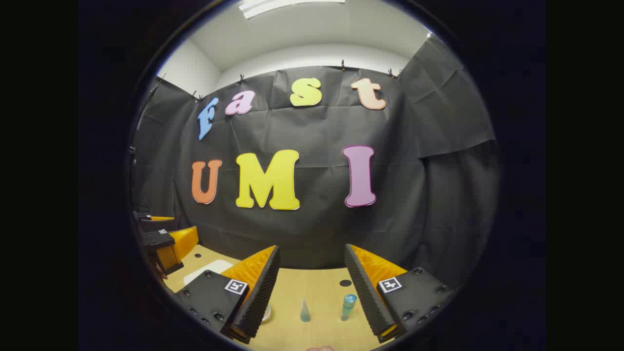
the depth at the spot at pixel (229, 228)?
30.2 in.
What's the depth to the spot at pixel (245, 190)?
30.5 in.
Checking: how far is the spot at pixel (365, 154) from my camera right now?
29.3 in.
